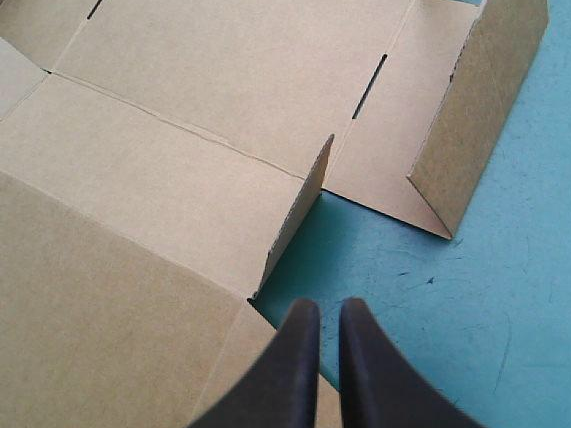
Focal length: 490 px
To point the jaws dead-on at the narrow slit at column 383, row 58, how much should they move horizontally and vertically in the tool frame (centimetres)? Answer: Move the gripper 4.9 centimetres to the right and 4.3 centimetres up.
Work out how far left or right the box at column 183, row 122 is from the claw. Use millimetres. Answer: 115 millimetres to the left.
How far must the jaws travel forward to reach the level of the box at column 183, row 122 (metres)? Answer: About 0.304 metres.
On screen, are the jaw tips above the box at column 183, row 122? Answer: No.
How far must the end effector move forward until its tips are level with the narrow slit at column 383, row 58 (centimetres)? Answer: 31.0 centimetres from the fingertips.
